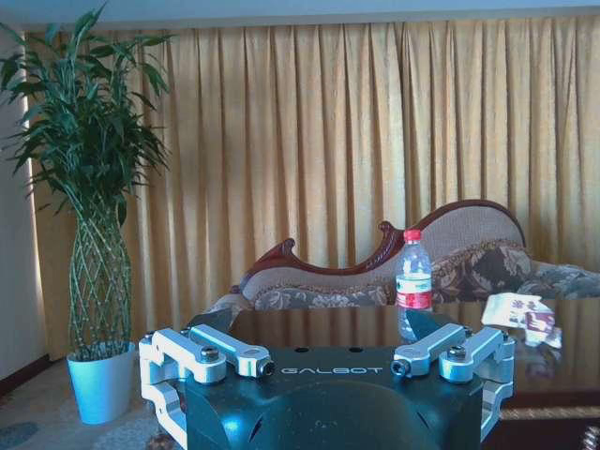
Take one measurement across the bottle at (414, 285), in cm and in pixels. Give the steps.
Real size ≈ 6.1 cm
Edge pixels: (397, 285), (430, 285)
Size in pixels = 430 − 397 = 33 px
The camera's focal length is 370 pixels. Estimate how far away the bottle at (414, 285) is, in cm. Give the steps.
Depth = focal length × real size / size in pixels = 370 × 6.1 / 33 = 68.4 cm
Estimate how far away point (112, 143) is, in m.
1.858
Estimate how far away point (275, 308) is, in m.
1.803
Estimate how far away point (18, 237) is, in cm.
242.3
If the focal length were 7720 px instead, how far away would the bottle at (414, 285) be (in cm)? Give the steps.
Depth = focal length × real size / size in pixels = 7720 × 6.1 / 33 = 1427.0 cm
